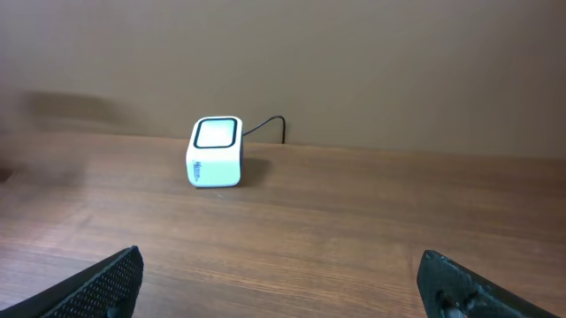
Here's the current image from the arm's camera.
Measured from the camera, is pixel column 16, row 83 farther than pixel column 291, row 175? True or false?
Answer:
true
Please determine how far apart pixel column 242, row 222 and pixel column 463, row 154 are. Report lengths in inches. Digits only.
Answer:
18.2
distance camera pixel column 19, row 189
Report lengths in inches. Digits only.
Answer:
19.6
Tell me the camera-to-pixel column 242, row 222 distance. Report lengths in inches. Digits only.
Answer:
15.8
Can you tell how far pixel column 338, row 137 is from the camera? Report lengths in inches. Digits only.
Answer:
24.2
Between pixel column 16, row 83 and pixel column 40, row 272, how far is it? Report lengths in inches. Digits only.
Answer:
25.1
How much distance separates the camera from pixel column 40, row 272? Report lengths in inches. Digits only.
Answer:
13.0
